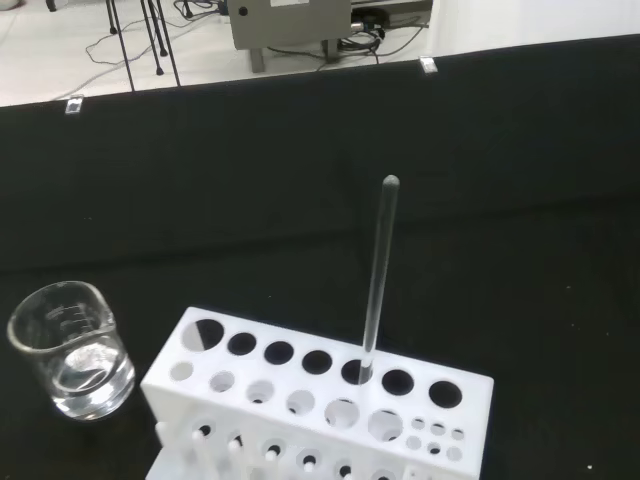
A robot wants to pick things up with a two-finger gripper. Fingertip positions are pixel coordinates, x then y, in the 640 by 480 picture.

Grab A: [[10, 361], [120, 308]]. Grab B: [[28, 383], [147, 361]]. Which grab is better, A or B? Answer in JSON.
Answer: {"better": "A", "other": "slips"}

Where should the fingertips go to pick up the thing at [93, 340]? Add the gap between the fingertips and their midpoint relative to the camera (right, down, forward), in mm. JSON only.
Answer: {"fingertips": [[9, 368], [123, 308]], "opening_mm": 90, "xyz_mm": [-196, 75, 475]}

